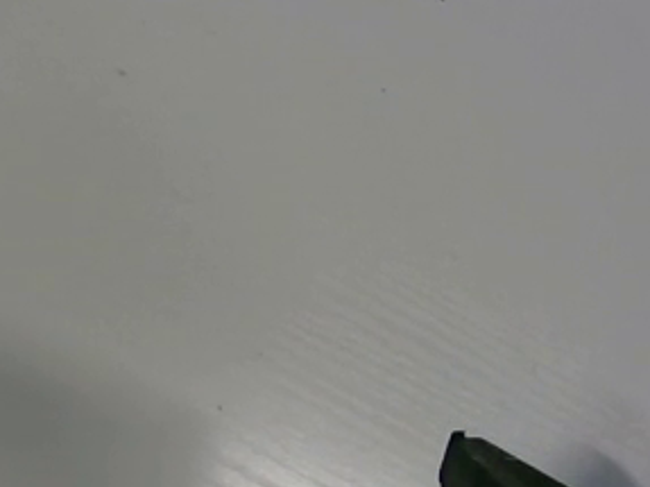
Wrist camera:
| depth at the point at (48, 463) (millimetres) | 241 |
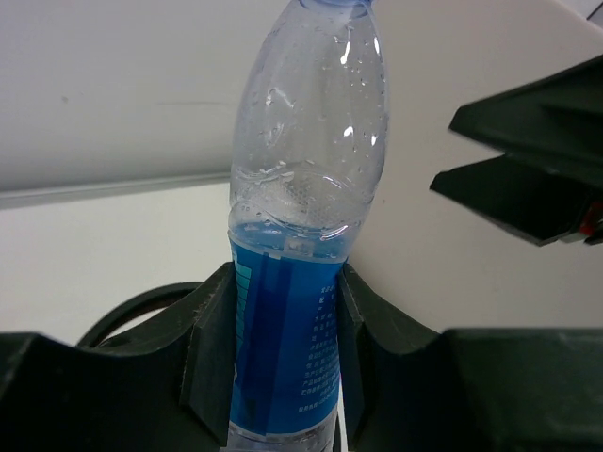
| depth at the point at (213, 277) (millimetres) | 123 |
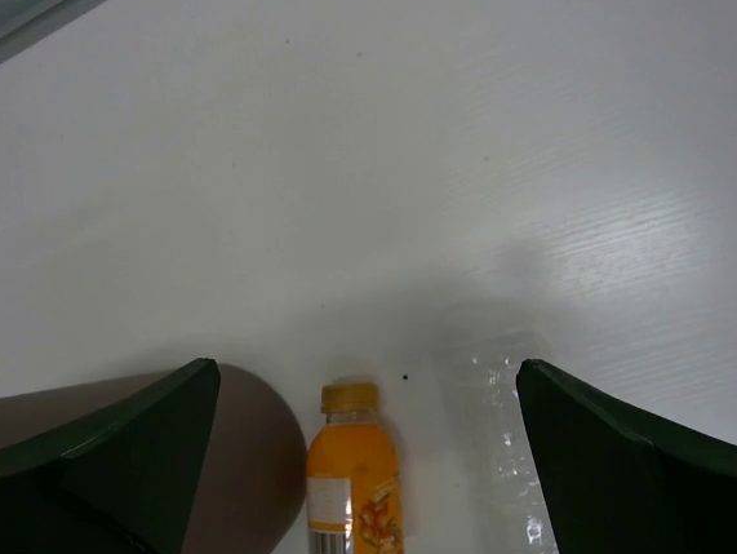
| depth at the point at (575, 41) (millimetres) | 327 |
